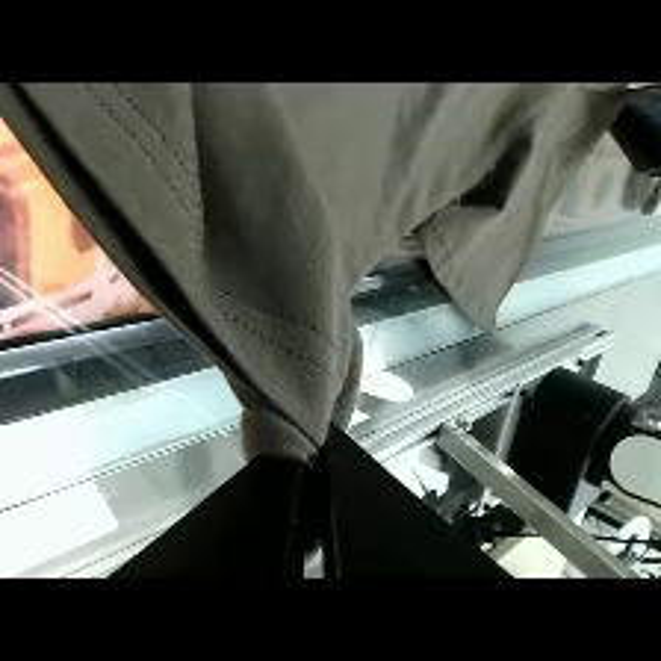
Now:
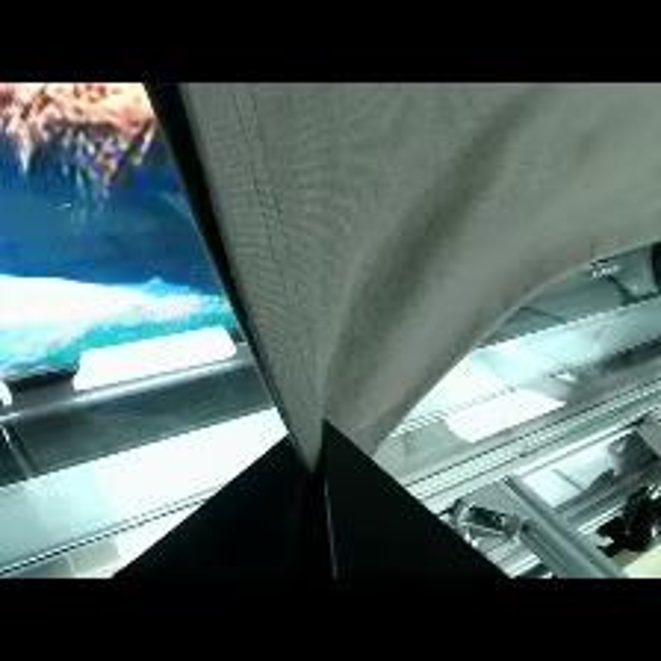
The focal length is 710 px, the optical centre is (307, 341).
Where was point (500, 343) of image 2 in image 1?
hidden
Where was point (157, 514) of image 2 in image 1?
out of view
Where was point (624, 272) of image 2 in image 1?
[379, 284]
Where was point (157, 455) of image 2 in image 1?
out of view
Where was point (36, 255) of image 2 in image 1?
out of view
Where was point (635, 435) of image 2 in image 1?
[438, 448]
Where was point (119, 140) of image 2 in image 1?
out of view
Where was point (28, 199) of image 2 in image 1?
out of view
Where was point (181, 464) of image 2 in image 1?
out of view
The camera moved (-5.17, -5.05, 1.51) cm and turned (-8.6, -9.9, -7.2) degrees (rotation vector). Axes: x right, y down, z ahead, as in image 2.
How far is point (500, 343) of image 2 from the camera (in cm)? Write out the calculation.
In image 1: hidden, so can't triangulate
Depth by eye ≈ 36.5 cm
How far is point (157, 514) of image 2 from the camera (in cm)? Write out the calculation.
In image 1: out of view, so can't triangulate
Depth by eye ≈ 28.7 cm
